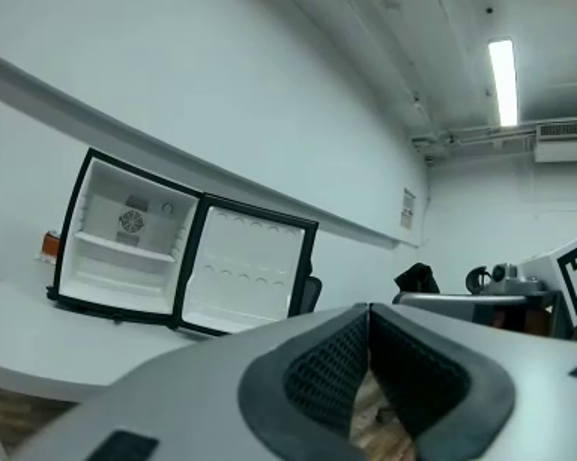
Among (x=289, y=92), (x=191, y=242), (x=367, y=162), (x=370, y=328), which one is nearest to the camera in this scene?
(x=370, y=328)

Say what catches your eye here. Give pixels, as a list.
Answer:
- shelf (125,244)

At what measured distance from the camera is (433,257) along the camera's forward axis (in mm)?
2947

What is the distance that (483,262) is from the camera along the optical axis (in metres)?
2.368

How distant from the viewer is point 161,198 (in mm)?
956

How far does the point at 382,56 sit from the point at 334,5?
636 millimetres

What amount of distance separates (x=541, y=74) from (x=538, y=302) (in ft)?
9.567

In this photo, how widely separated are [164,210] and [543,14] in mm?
2991

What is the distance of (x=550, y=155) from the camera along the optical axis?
59.23 inches

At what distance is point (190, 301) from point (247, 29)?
171.3 cm

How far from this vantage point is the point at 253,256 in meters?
0.806

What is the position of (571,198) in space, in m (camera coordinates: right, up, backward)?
(3.571, 0.240, -1.455)

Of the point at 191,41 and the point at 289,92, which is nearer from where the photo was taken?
the point at 191,41

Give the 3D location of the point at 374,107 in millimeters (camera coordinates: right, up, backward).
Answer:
(926, 1414, -2219)

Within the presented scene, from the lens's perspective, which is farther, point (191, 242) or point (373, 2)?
point (373, 2)

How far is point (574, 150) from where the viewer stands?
120.3 centimetres

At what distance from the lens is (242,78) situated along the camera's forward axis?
1383 mm

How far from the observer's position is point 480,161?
2540 millimetres
